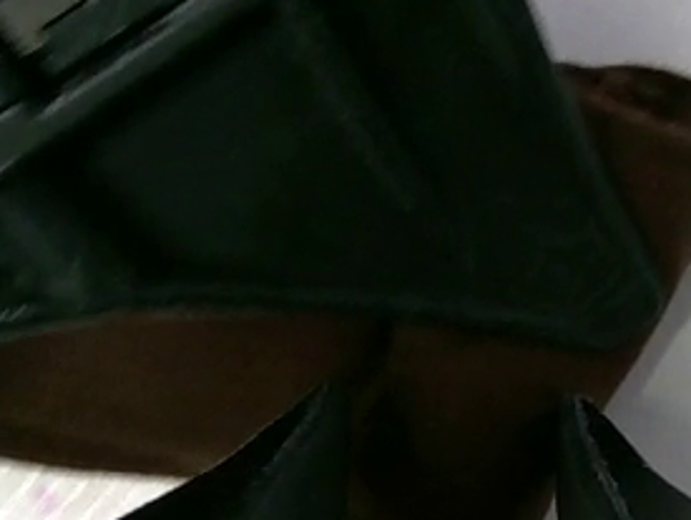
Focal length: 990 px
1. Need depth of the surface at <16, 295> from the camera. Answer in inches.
4.4 inches.
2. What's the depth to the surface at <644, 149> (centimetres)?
15.8 centimetres.
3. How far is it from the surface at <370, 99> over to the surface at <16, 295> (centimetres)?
4.5 centimetres.
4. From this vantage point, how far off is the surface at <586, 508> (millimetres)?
103 millimetres.
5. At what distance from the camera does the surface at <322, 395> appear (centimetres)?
14.2 centimetres.
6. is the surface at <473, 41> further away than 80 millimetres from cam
Yes.
